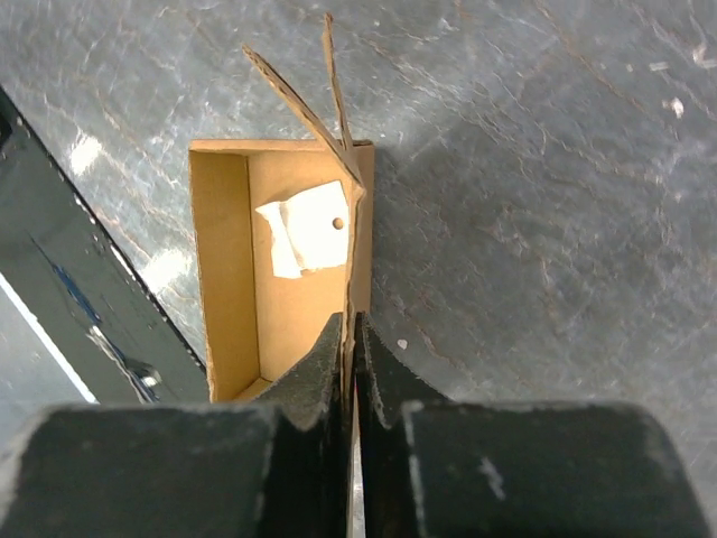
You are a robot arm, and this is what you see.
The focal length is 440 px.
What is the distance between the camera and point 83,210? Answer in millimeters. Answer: Maybe 342 mm.
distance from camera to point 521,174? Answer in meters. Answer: I'd estimate 0.252 m.
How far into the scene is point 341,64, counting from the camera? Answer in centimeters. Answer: The depth is 26.4 cm.
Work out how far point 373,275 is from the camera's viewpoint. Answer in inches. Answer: The camera is 11.4 in from point 373,275.
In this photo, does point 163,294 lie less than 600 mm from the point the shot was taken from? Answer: yes
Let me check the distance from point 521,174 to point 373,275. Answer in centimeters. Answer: About 10.9 cm.
